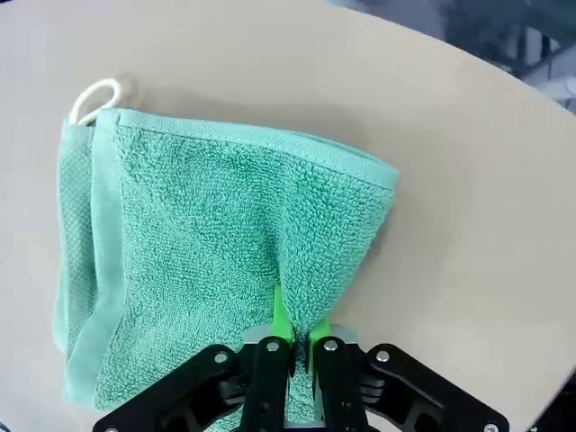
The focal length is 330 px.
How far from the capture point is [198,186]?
0.130 meters

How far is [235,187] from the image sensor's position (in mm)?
128

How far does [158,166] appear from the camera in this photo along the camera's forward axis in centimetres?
12.7

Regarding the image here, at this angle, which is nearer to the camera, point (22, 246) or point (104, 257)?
point (104, 257)

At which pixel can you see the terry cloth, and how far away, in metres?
[225,242], 0.136 metres

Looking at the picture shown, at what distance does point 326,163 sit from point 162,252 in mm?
82

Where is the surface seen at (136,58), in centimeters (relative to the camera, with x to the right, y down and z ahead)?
(-8.2, -8.8, 14.7)

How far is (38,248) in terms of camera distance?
0.187 meters

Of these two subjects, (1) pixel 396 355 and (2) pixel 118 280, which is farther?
(2) pixel 118 280

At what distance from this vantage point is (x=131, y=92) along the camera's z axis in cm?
15.1

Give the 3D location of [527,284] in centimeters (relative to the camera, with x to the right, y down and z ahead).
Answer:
(13.2, 3.4, 14.4)

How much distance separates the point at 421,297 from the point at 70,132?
193 millimetres

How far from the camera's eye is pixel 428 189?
0.467ft

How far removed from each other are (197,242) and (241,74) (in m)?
0.081

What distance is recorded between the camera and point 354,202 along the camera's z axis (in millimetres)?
113

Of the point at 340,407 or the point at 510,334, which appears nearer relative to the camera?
the point at 340,407

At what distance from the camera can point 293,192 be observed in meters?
0.117

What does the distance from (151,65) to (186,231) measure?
9.1 cm
